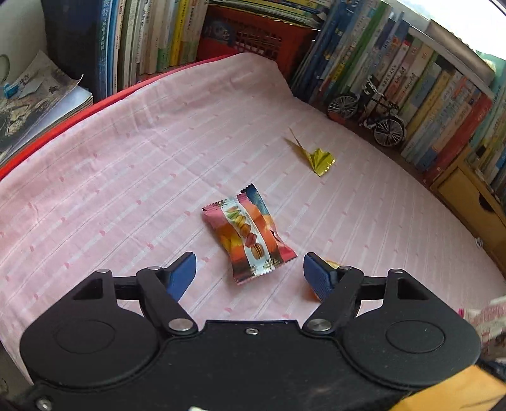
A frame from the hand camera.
Depth comparison of the red crate and the colourful snack wrapper at column 241, row 221: the farther is the red crate.
Going straight from the colourful snack wrapper at column 241, row 221 to the yellow foil wrapper at column 320, row 160 covers 151 mm.
The distance from the camera to the pink striped cloth comes out to 212 mm.
As the crow flies, the red crate at column 281, row 42 to the pink striped cloth at column 114, row 194 is 370 mm.
